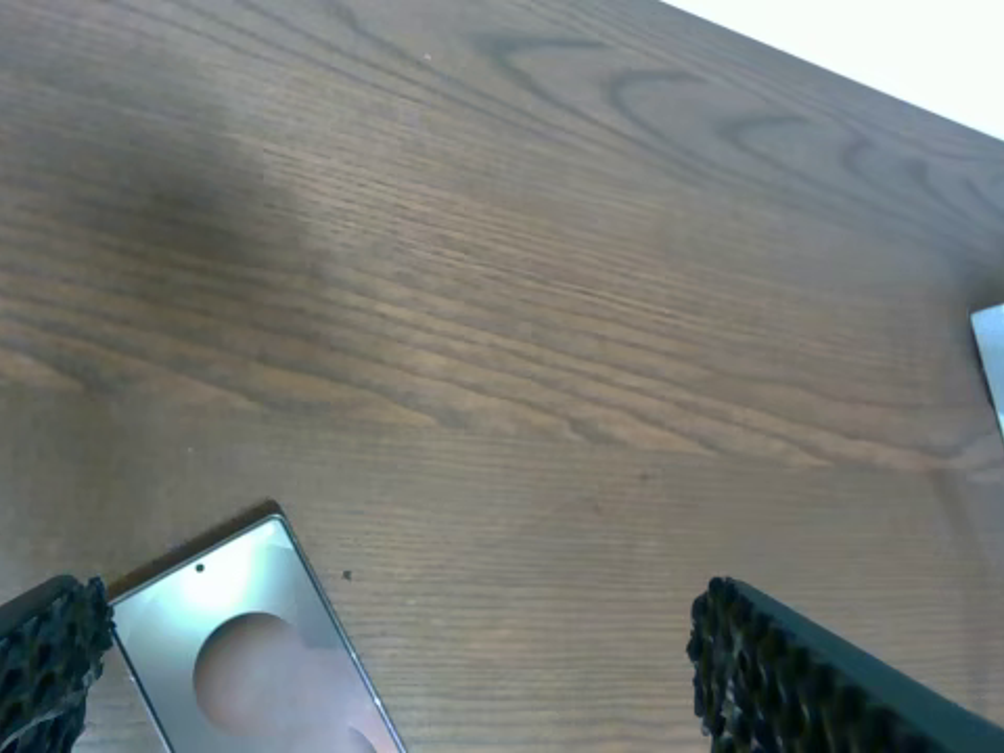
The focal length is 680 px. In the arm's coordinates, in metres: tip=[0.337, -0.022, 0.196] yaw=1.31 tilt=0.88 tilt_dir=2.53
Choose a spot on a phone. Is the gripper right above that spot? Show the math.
Phone: pixel (252, 678)
Spot straight below the gripper: (204, 619)
Error right in the image ≈ 0.020 m
Error up in the image ≈ -0.022 m
Image right, in the arm's axes = (cos(yaw), sin(yaw)) = (cos(1.31), sin(1.31)) = (0.258, 0.966)
Image up, in the arm's axes = (-sin(yaw), cos(yaw)) = (-0.966, 0.258)
Move = error right · image right + error up · image up = 0.020 · (0.258, 0.966) + (-0.022) · (-0.966, 0.258) = (0.026, 0.014) m
Target = tip + move = (0.337, -0.022) + (0.026, 0.014) = (0.363, -0.008) m
Length of the move = √(0.026² + 0.014²) = 0.030 m
Lined up (within 0.02 m)? 0.030 ≥ 0.02, so no
